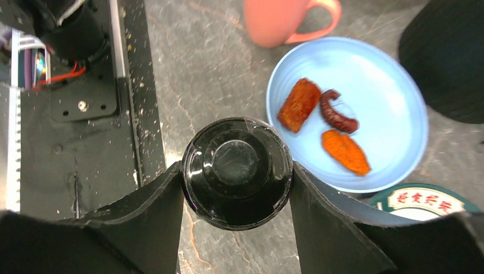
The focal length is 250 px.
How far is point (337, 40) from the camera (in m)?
0.319
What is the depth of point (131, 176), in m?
0.270
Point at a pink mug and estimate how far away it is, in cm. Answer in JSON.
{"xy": [274, 16], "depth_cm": 27.2}
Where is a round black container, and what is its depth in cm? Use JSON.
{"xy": [237, 161], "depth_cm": 11.6}
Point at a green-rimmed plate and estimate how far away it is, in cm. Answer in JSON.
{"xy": [420, 202], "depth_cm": 28.1}
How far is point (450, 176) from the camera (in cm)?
30.9
